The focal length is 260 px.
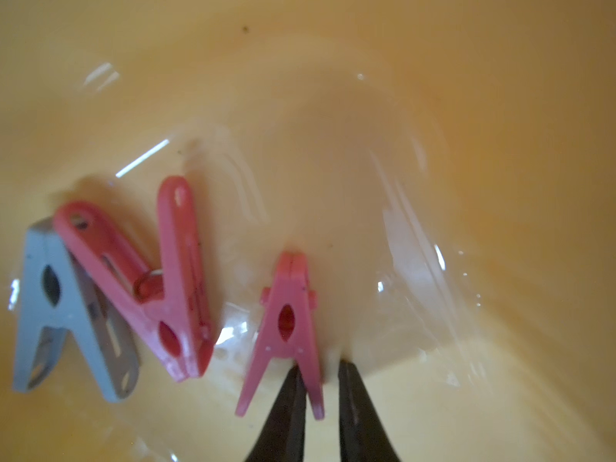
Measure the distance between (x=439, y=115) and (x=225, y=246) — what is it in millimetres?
69

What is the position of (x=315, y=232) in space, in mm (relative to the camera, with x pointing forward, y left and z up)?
(79, -2, 0)

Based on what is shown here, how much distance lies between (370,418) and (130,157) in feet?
0.29

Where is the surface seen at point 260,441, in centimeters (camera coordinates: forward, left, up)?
(6.2, 1.1, -4.6)

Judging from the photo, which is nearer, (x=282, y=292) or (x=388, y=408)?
(x=282, y=292)

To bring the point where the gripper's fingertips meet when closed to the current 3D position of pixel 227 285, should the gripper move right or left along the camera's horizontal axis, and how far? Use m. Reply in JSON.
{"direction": "left", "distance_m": 0.032}

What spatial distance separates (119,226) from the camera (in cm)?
7.9

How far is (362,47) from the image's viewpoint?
0.200ft

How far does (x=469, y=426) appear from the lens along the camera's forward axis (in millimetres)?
102

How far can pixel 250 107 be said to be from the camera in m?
0.07

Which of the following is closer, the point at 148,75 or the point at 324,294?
the point at 148,75

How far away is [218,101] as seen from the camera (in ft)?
0.22

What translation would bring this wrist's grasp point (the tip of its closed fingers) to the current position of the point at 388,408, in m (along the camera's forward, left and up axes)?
(0.004, -0.025, -0.014)

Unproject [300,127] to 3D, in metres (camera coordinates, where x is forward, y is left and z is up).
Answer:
(0.068, 0.002, 0.025)

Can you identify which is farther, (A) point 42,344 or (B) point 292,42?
(A) point 42,344

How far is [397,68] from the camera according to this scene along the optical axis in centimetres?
6.2

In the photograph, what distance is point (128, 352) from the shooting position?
0.09m

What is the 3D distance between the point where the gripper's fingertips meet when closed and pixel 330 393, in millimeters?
7

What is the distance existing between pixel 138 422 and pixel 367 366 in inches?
3.54

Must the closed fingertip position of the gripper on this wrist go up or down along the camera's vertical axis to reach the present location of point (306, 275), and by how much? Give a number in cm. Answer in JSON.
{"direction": "up", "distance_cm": 3.8}

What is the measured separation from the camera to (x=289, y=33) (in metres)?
0.06

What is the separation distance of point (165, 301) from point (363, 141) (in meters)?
0.07

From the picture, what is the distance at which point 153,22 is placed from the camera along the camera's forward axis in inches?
2.36

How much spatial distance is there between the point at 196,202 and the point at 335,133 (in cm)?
4.3

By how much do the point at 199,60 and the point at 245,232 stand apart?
0.137 feet
